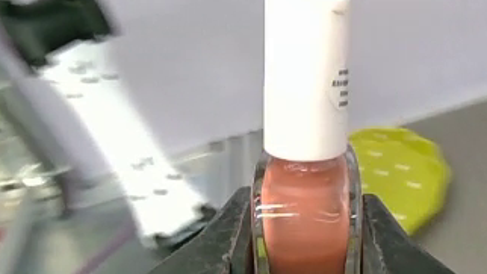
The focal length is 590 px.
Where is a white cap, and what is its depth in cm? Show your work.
Location: (307, 20)
Opposite edges: (265, 74), (348, 74)
Size in pixels = 348 - 265 = 83 px
True size: about 1.5 cm
Depth = focal length * true size / size in pixels = 590 * 1.5 / 83 = 10.7 cm
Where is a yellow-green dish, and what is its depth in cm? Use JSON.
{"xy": [404, 168], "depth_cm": 71.0}
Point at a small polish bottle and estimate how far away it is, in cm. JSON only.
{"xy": [307, 194], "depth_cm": 10.5}
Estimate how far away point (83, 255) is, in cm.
75.4
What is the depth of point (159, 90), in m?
0.803
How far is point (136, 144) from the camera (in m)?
0.517
